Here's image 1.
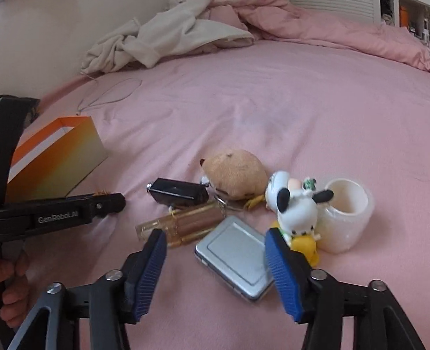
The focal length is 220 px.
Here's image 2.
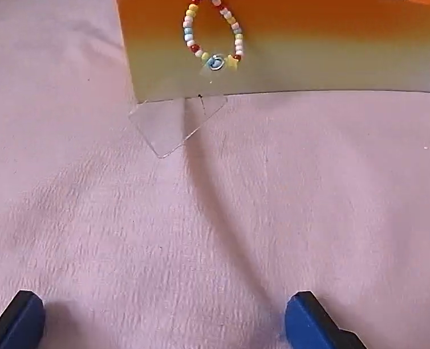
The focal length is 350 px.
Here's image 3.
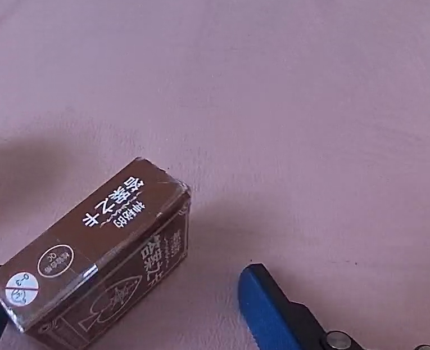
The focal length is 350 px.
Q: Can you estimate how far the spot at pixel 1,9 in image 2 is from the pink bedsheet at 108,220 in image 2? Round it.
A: 47 cm
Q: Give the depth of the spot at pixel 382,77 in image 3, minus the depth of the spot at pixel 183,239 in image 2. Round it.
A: 9 cm
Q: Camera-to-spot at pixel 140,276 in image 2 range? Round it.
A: 11 cm
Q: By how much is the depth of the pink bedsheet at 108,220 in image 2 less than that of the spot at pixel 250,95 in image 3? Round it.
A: 5 cm
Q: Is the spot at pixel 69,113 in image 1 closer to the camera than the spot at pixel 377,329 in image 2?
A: no
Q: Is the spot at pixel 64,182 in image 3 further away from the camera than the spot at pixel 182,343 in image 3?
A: yes
